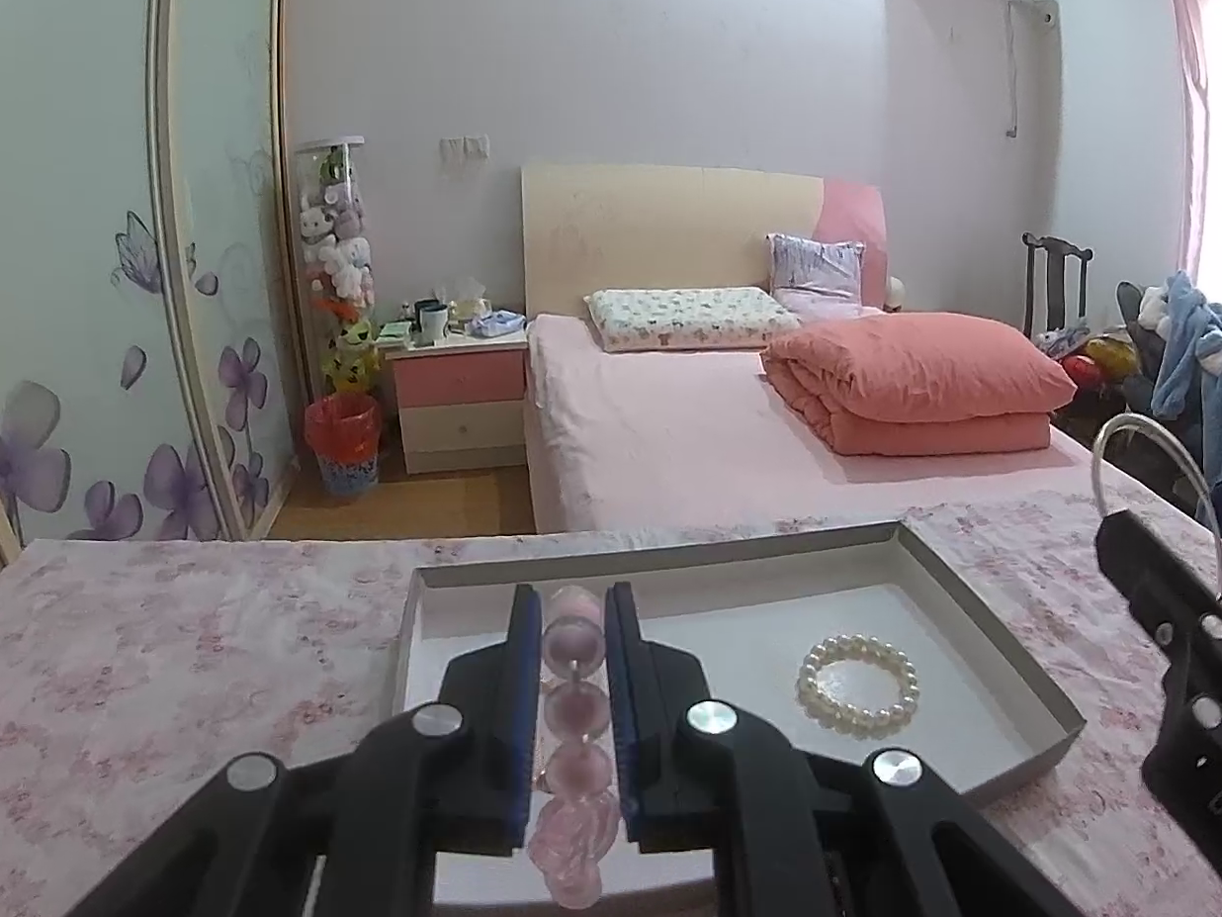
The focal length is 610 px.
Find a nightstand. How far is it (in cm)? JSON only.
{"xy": [463, 387], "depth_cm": 194.0}
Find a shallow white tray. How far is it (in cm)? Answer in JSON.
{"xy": [748, 605], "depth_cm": 35.2}
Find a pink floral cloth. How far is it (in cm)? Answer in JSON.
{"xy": [106, 677], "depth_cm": 27.4}
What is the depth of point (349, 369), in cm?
199.1
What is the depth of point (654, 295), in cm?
202.0
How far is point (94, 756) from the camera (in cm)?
22.0
